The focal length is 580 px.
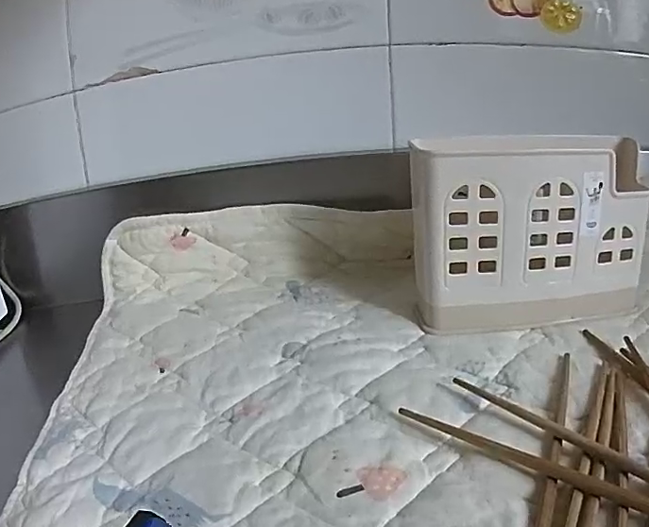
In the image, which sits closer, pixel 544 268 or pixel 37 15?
pixel 544 268

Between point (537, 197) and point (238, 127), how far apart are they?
31.2 cm

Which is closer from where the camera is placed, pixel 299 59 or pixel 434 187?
pixel 434 187

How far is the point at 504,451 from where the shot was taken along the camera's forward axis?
0.960 ft

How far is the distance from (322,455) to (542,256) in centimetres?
22.8

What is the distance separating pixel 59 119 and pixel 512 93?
18.74 inches

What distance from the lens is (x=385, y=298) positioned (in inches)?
19.95

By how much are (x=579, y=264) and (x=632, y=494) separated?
0.224m

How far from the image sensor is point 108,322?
1.735 feet

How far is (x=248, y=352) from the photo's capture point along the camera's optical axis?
1.457ft

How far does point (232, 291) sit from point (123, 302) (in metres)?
0.118

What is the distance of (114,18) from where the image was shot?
1.766 feet

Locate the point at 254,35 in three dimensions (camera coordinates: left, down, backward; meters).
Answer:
(0.074, -0.227, -0.547)

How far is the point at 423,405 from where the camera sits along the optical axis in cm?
35.3

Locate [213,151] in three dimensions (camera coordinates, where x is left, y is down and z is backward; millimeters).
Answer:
(116, -117, -589)

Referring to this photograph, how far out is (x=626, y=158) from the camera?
0.446 metres

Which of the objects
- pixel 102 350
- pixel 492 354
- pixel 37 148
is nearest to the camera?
pixel 492 354

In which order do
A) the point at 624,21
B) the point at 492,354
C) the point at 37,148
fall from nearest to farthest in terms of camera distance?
the point at 492,354 < the point at 624,21 < the point at 37,148

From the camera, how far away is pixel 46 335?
55.9 centimetres

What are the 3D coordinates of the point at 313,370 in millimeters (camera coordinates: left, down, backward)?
(8, 75, -407)

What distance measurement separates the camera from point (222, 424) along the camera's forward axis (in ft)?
1.170

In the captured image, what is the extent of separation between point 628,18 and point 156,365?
0.569 meters

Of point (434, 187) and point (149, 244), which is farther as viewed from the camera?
point (149, 244)
